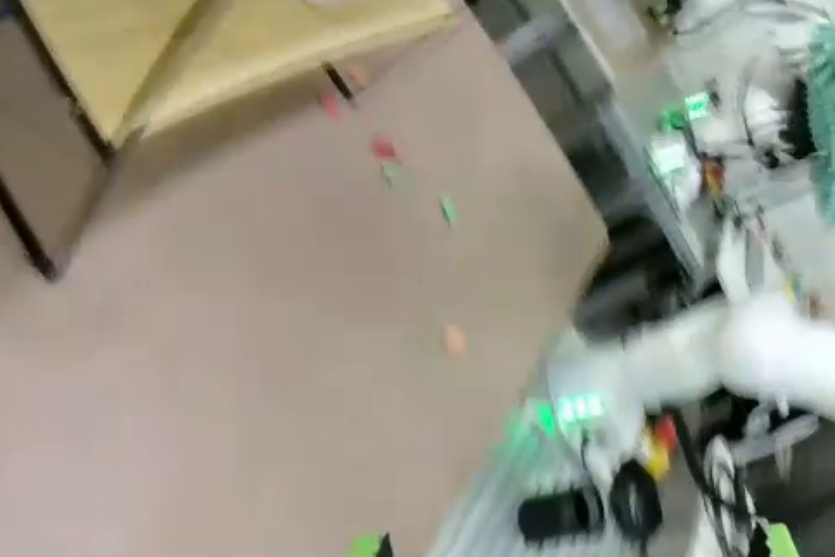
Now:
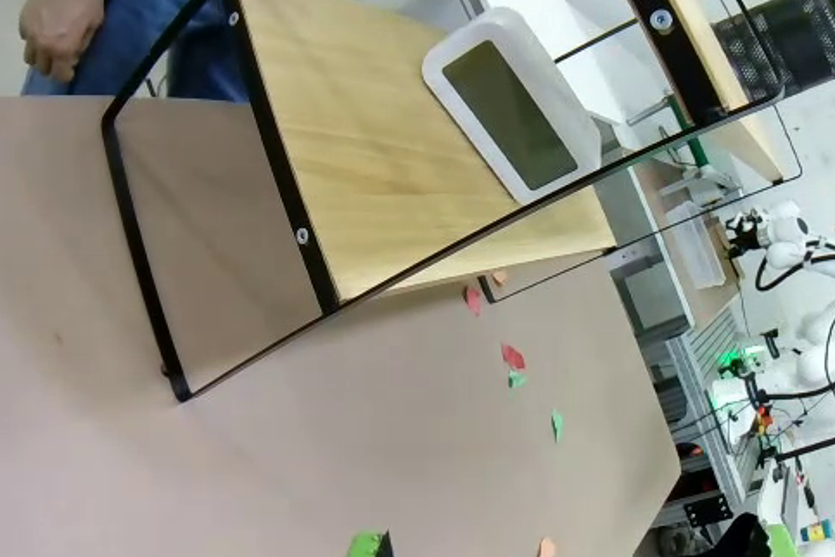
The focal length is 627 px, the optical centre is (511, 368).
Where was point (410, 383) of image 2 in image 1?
[274, 201]
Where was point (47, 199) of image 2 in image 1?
out of view
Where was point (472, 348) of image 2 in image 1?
[341, 154]
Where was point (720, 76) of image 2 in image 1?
out of view
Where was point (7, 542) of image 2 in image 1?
out of view
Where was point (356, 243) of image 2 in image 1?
[125, 89]
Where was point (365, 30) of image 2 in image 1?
out of view
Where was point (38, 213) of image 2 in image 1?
out of view
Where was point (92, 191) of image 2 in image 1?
out of view
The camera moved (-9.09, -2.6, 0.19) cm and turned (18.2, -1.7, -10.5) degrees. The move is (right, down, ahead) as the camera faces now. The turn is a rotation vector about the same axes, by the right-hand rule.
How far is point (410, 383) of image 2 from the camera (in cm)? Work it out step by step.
In image 1: (274, 201)
Lens distortion: too large to triangulate
Depth by eye ≈ 54.7 cm
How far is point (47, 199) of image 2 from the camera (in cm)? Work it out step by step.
In image 1: out of view, so can't triangulate
Depth by eye ≈ 30.2 cm
